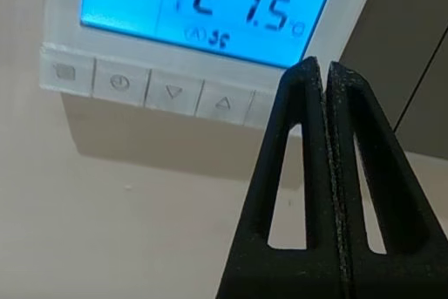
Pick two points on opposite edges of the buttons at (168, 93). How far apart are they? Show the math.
True size ≈ 1.6 cm
Endpoints: (148, 88), (198, 100)
Size in the image = sqrt((198 - 148)^2 + (100 - 88)^2) = 51 px
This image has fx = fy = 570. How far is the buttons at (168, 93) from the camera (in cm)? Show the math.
Distance = focal length * true size / size in the image = 570 * 1.6 / 51 = 17.9 cm
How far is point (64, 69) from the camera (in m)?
0.168
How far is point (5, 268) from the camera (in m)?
0.256
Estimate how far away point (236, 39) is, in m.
0.166
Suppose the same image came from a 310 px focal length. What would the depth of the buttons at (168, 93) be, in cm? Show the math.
Distance = focal length * true size / size in the image = 310 * 1.6 / 51 = 9.7 cm
